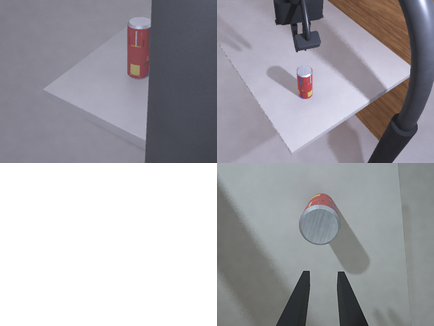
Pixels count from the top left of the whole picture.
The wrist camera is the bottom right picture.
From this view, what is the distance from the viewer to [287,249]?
13.38 inches

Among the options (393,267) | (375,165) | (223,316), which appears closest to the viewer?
(375,165)

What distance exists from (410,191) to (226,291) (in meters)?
1.251

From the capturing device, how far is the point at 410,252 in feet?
4.266

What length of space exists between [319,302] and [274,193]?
30.9cm

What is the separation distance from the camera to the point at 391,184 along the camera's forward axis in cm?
28.1

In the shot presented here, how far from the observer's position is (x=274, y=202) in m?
0.294

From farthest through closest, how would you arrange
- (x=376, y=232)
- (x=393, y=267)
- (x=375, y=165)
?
(x=393, y=267) > (x=376, y=232) > (x=375, y=165)

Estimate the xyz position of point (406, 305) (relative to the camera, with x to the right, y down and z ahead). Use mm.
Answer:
(240, 181, 424)

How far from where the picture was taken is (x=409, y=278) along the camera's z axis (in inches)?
56.06

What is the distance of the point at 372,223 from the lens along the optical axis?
314 mm

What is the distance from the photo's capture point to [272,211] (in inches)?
11.88

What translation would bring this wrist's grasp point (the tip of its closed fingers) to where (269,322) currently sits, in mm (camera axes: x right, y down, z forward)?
(-173, 217, 334)

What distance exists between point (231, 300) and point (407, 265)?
4.639 ft

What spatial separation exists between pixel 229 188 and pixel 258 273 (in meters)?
0.205

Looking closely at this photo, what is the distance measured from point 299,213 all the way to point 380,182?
173 millimetres

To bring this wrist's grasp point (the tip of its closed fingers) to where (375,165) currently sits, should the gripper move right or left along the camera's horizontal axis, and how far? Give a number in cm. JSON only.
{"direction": "right", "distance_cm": 9.4}

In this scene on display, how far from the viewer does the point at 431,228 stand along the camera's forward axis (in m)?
1.201

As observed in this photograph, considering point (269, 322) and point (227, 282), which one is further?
point (269, 322)

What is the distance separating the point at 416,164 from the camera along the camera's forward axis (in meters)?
1.000

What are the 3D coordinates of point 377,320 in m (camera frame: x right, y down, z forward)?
(0.164, 0.239, 0.450)

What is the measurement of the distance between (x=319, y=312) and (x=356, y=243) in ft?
0.810

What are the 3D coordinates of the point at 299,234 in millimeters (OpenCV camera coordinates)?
(-59, -22, 324)

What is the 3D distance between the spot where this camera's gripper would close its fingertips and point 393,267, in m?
0.305

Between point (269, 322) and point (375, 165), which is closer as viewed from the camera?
point (375, 165)

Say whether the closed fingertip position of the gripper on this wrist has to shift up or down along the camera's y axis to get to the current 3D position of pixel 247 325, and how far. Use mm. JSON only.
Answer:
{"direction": "down", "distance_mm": 230}

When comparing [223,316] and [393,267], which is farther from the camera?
[223,316]
